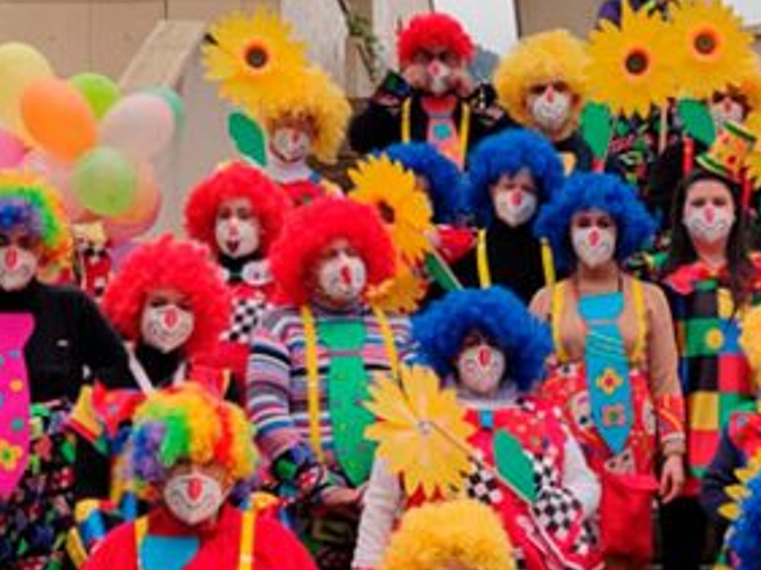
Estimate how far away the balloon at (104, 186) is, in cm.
741.8
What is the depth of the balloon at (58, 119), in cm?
764.8
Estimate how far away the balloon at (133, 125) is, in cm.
799.6
